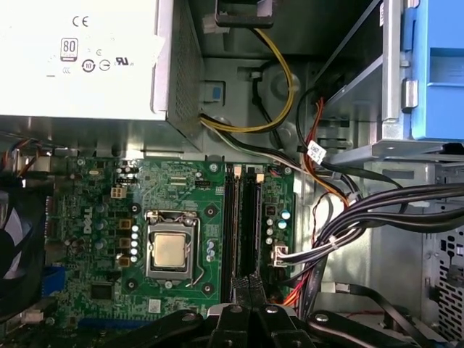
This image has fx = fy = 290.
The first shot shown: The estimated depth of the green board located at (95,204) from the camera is 0.276m.
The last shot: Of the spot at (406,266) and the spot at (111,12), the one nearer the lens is the spot at (111,12).
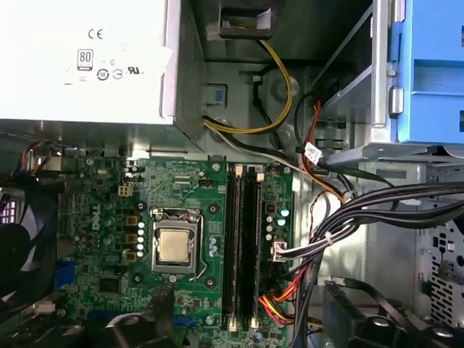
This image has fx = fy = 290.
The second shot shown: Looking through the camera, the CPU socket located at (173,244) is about 0.288m away.
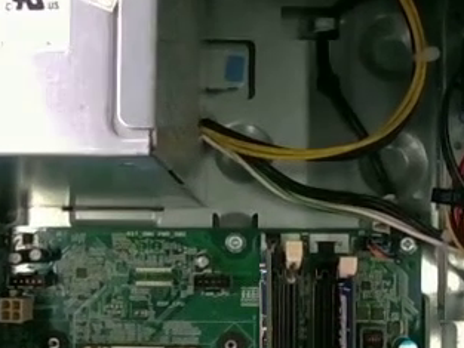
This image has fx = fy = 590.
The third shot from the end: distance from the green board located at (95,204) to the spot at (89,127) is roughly 0.129m
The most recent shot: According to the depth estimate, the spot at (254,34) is 0.269m from the camera.
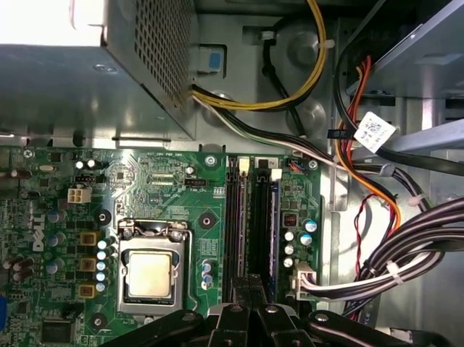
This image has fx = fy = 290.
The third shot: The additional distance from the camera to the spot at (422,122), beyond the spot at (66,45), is 0.151m.
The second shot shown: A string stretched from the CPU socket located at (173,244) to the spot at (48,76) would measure 0.185m.
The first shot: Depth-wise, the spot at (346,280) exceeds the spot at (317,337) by 0.194m.
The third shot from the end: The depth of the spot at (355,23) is 0.206m.
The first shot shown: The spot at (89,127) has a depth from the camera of 0.170m.
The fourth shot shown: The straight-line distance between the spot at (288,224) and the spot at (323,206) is 0.036m.
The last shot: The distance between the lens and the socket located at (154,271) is 0.198m.
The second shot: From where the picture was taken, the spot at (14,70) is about 0.158m away.
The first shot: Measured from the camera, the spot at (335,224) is 0.222m away.
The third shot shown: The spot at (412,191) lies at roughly 0.258m from the camera.
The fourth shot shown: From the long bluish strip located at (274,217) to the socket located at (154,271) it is 0.091m.
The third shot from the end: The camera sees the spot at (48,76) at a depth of 0.158m.
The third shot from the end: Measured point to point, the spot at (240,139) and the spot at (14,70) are 0.195m apart.
